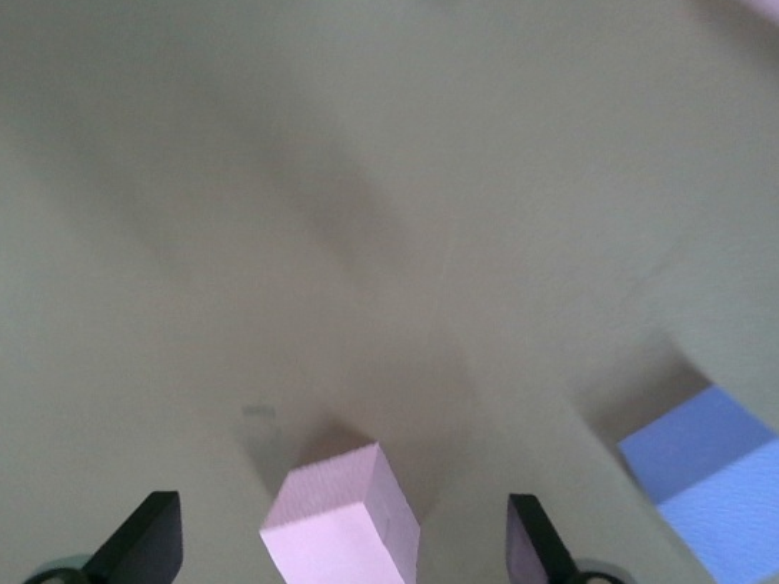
- In the gripper's own frame, what's the up/down move from the current aim to the pink block @ (340, 527)?
[A] up: 2.0 in
[B] down: 2.0 in
- [B] down: 2.0 in
- what sideways move puts the gripper in line with the pink block @ (340, 527), in inches?
- Left: 0.3 in
- How far in the gripper's pointing direction does the pink block @ (340, 527) lie beyond the fingertips?
[A] 0.5 in
[B] 3.9 in
[C] 2.0 in
[D] 1.0 in
- [B] 3.9 in
